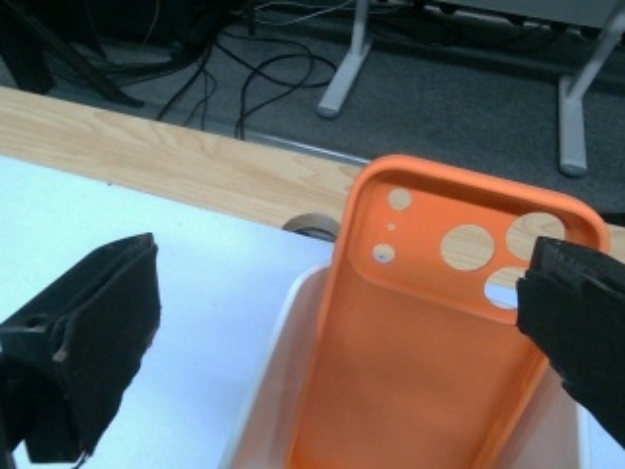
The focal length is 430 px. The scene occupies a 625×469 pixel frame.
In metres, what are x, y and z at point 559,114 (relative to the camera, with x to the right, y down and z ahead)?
(0.793, -0.386, 1.386)

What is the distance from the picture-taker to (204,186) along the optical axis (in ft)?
1.099

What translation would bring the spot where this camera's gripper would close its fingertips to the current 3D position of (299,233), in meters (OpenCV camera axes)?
(-0.014, -0.007, 0.198)

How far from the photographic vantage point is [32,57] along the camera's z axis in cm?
128.7

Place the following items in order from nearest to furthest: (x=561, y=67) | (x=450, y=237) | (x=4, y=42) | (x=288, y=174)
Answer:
(x=450, y=237), (x=288, y=174), (x=4, y=42), (x=561, y=67)

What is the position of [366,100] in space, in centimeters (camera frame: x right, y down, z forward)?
(18.0, -45.1, 143.5)

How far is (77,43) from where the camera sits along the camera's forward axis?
1.298 metres

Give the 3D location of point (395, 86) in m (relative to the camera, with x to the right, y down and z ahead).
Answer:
(0.288, -0.514, 1.486)

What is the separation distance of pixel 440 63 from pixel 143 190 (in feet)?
4.979

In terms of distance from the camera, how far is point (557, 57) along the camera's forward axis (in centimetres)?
164.2

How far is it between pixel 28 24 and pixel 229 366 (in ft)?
4.639

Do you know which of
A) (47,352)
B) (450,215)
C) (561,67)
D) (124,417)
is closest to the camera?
(47,352)

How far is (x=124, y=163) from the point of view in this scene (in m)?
0.347

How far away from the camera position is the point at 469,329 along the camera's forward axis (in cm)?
14.7

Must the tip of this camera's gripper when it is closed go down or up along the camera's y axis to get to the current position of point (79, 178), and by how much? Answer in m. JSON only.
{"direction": "up", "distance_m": 0.048}

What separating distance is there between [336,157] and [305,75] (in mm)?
429

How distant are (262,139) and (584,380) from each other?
4.188 ft

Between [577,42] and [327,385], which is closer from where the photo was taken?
[327,385]

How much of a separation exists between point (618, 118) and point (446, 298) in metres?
1.662

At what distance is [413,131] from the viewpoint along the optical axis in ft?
4.421

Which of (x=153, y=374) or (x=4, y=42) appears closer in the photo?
(x=153, y=374)

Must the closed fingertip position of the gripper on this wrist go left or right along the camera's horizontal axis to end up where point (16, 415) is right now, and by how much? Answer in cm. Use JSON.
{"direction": "left", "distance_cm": 4.7}

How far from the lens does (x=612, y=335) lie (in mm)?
70

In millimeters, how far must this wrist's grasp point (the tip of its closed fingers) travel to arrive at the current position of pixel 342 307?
48

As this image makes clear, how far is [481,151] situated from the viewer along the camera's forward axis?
1307 millimetres

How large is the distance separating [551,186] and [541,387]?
4.122ft

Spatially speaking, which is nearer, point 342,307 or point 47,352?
point 47,352
